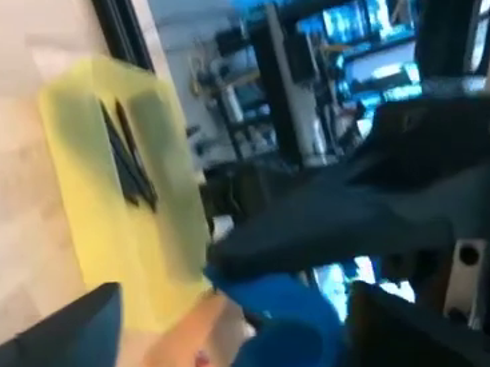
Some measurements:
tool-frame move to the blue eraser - Right 1.0 cm, down 0.2 cm, back 1.0 cm.
